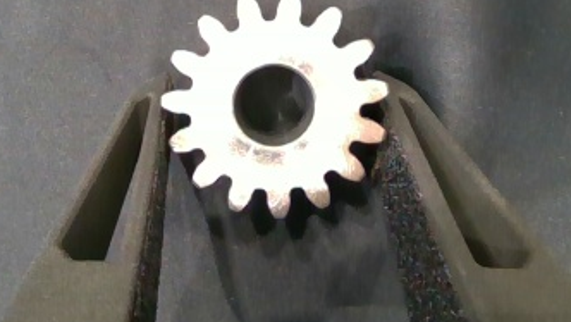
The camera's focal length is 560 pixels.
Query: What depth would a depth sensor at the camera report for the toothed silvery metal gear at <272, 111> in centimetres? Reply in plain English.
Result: The distance from the camera to the toothed silvery metal gear at <272, 111> is 12.1cm.
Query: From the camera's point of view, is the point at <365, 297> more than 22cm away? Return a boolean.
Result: false
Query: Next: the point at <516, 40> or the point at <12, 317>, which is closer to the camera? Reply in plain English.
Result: Between the point at <516, 40> and the point at <12, 317>, the one closer to the camera is the point at <12, 317>.
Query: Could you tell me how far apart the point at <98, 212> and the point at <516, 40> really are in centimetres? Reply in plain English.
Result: distance from the point at <98, 212> to the point at <516, 40> is roughly 9.3cm
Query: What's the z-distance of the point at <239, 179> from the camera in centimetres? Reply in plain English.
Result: The image puts the point at <239, 179> at a depth of 10.9cm.
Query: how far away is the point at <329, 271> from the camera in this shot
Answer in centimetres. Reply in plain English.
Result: From where the picture was taken, the point at <329, 271> is about 13.1cm away.
